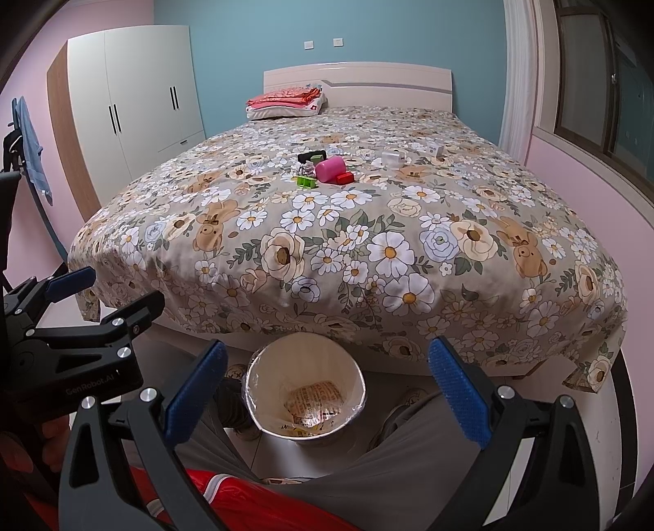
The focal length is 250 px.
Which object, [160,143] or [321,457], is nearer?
[321,457]

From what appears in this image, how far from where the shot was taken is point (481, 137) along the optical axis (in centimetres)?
106.7

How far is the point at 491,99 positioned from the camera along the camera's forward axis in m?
1.52

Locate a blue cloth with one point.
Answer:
(31, 143)

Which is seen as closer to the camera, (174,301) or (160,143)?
(174,301)

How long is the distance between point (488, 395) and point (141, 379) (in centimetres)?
14.0

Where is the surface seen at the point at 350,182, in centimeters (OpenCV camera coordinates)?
(4.9, -21.1, 56.1)

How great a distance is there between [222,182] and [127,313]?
61.4 cm

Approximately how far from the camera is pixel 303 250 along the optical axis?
1.326ft

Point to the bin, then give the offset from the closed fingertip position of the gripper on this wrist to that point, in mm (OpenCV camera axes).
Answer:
(305, 392), offset (-76, 330, 565)

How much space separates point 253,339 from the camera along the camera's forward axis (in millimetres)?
623

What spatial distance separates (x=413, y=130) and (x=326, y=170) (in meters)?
0.88

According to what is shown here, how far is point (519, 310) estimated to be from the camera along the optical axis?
330 millimetres

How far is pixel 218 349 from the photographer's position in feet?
0.33

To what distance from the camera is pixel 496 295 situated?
33.4 centimetres

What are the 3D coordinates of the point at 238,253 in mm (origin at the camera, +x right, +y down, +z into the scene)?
(-162, -33, 423)

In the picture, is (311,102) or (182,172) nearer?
(182,172)

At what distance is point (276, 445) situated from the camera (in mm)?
597

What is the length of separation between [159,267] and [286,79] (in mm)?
2285
